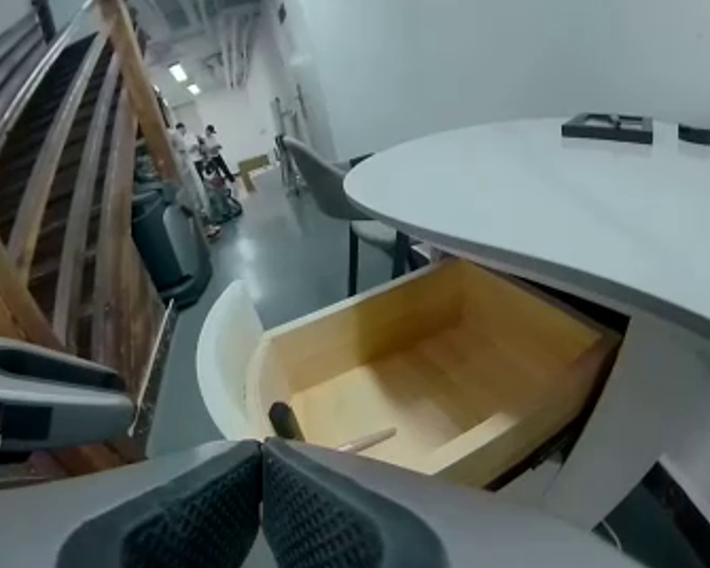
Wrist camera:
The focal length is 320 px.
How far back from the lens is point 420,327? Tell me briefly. The scene depth at point 420,327 is 45.6 cm.
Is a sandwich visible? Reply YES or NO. NO
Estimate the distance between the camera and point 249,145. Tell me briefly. The distance from the camera to point 249,145 is 410.4 cm.
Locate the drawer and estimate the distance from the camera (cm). 424,361, 44.0 cm
